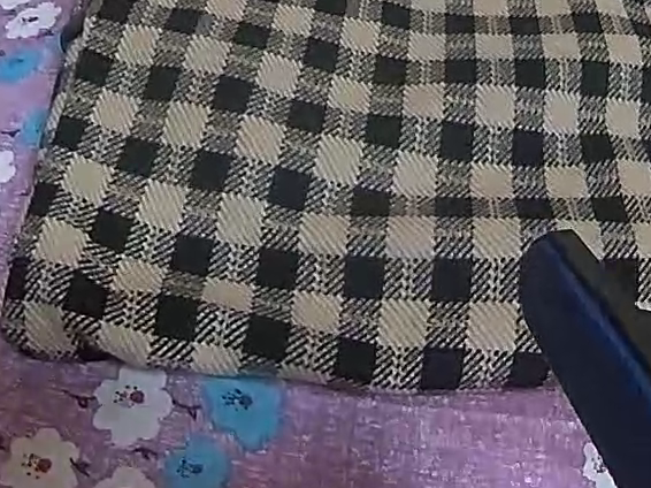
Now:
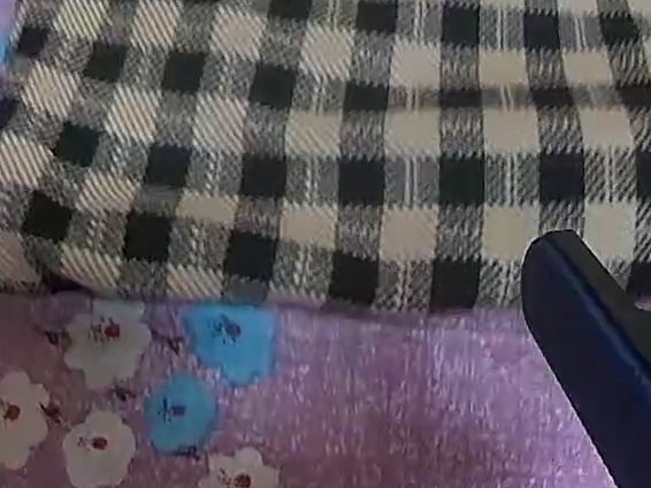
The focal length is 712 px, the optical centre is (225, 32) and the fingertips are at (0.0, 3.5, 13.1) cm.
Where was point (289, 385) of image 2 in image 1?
[294, 450]
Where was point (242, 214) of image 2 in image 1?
[258, 301]
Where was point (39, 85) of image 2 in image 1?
[77, 174]
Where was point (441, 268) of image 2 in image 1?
[430, 354]
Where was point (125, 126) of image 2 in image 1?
[155, 216]
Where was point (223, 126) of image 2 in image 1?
[244, 222]
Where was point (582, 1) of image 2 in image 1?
[566, 121]
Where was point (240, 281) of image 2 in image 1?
[257, 360]
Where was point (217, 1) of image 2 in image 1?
[242, 108]
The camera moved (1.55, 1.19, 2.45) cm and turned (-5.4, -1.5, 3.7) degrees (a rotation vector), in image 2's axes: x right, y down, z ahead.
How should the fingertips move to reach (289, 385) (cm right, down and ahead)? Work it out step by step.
In image 1: (294, 450)
Lens distortion: too large to triangulate
Depth by eye ≈ 16.1 cm
Right of the camera ≈ 1.6 cm
Down from the camera ≈ 8.8 cm
Offset = (right, down, depth) − fingertips = (1.6, 8.8, 16.1) − (0.0, 3.5, 13.1) = (1.6, 5.3, 3.0) cm
Between the fingers? no
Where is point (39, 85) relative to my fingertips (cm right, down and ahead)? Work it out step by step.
In image 1: (77, 174)
Lens distortion: small
With the camera's turn undone = (77, 174) rotated by (5.4, 1.5, -3.7) degrees = (105, 113)
Disparity in x = 105 − 39 = 66 px
Pixels from centre = 105 − 225 = -120 px
Depth = (focal length × move right − pixels from centre × move ahead) ÷ disparity = (712 × 1.55 − (-120) × 2.45) ÷ 66 = (1103.6 − (-294)) ÷ 66 = 1397.6 ÷ 66 = 21.2 cm
Right of the camera ≈ -5.7 cm
Down from the camera ≈ 1.6 cm
Offset = (right, down, depth) − fingertips = (-5.7, 1.6, 21.2) − (0.0, 3.5, 13.1) = (-5.7, -1.9, 8.1) cm
Between the fingers? no
